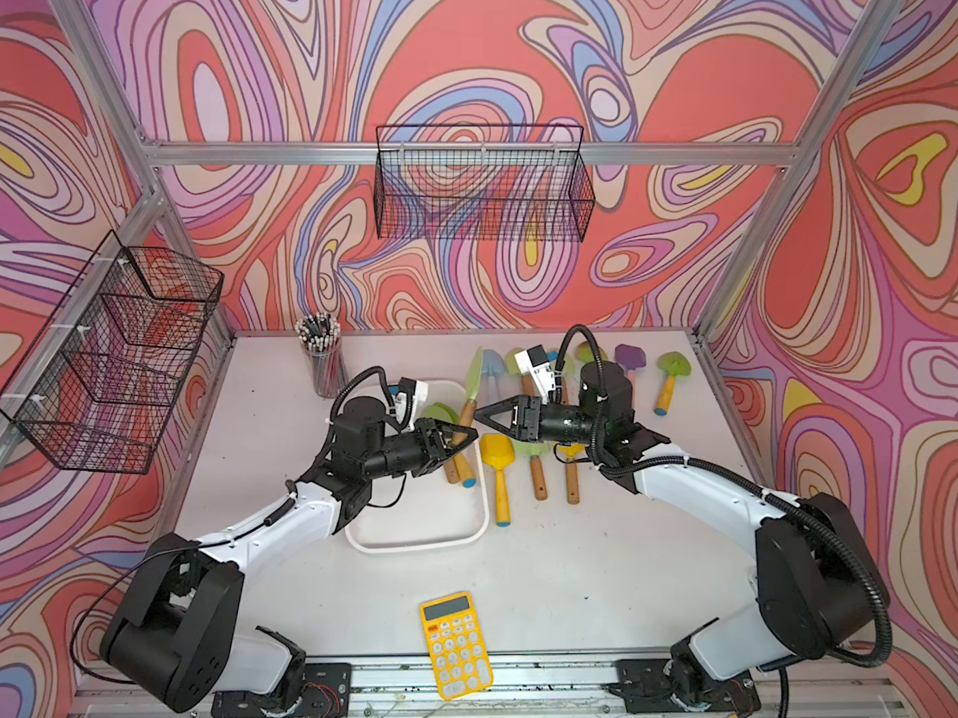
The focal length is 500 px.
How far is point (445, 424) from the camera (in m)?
0.76
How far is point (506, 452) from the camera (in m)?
1.00
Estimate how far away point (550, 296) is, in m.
1.19
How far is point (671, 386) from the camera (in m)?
1.10
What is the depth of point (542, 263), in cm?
112.5
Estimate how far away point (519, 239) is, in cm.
108.6
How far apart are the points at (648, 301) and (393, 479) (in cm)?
81.8
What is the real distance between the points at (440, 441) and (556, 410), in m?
0.18
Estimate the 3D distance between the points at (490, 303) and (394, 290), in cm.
23.3
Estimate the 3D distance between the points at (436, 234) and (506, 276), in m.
0.20
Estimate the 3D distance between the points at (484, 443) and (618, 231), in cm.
53.1
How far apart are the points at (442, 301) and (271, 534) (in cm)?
79.0
